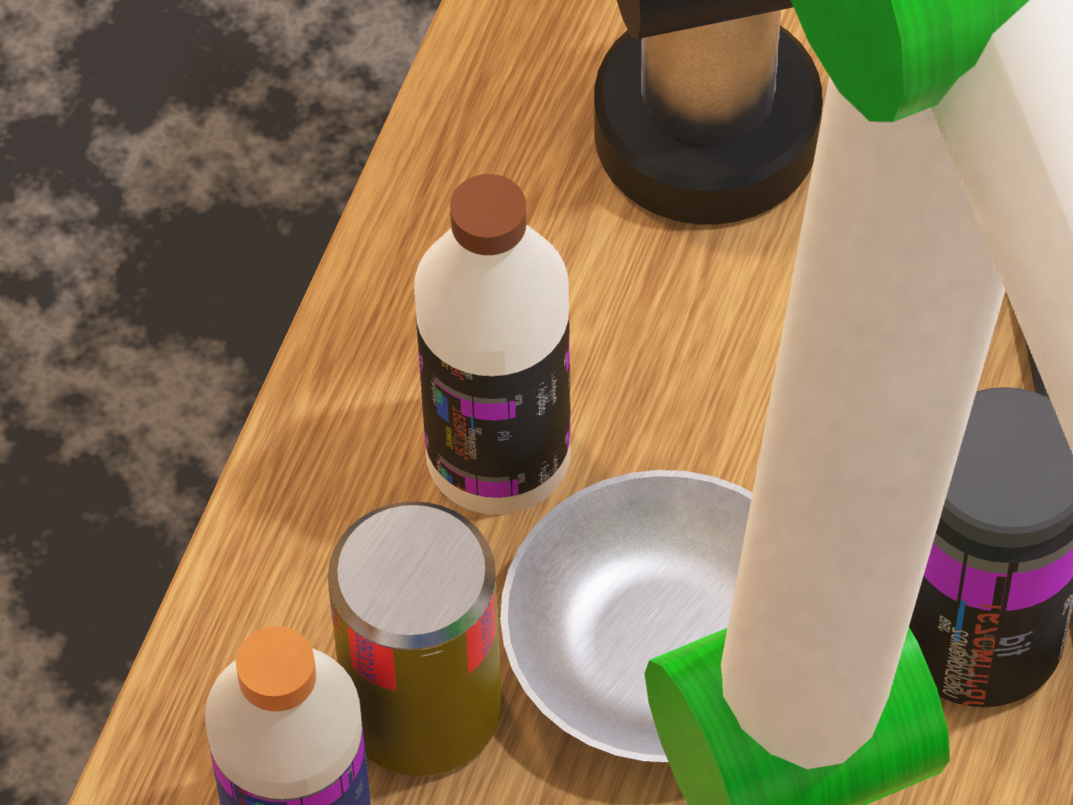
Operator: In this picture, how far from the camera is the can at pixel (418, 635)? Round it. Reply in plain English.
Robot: About 1.6m.
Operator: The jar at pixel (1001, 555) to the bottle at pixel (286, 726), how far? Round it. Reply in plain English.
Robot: Roughly 0.3m in a straight line.
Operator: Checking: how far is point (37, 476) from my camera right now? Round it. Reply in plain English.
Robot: About 2.7m from the camera.
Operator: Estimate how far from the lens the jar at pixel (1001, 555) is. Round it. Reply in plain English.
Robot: The depth is 1.6m.
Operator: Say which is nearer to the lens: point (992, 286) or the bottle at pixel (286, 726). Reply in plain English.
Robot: That's point (992, 286).
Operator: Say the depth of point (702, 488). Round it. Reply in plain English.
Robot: About 1.7m from the camera.
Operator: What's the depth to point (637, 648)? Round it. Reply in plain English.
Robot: Approximately 1.7m.
